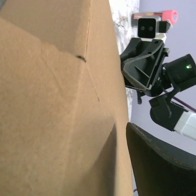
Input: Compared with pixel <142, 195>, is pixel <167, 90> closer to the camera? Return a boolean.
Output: false
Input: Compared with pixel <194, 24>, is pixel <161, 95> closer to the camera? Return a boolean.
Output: true
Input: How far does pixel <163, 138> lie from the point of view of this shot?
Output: about 30.1 in
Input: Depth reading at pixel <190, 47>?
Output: about 28.2 in
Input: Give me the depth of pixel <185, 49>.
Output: about 28.4 in
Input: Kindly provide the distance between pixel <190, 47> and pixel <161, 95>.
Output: about 15.5 in
